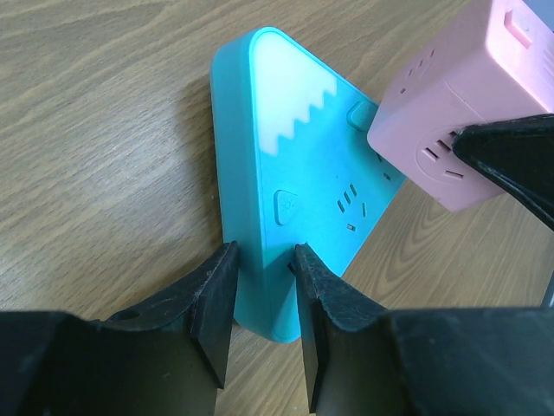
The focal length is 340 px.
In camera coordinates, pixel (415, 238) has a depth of 25.3 centimeters.
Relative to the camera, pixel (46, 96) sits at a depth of 13.4 centimeters.
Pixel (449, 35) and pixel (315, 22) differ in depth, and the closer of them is pixel (449, 35).
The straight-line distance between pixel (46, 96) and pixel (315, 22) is 16.2 centimeters.
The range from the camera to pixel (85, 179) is 13.9 centimeters.
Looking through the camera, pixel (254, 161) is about 13.5 centimeters away.
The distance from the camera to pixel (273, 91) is 13.7 centimeters.
